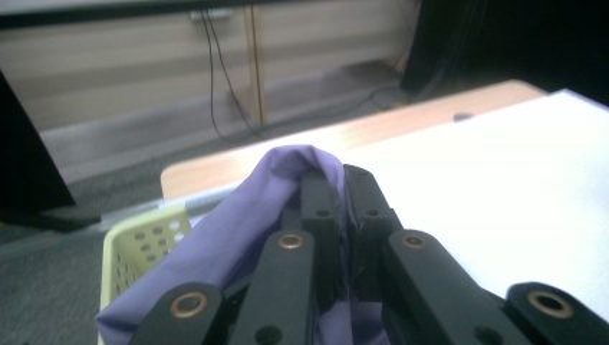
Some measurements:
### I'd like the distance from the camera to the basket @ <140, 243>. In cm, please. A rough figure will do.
27 cm

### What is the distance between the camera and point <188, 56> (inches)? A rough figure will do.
49 in

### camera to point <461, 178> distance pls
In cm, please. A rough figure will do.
44 cm

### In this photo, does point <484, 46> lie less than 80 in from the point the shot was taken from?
yes

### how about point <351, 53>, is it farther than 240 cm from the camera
no

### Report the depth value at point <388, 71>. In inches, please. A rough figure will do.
85 in

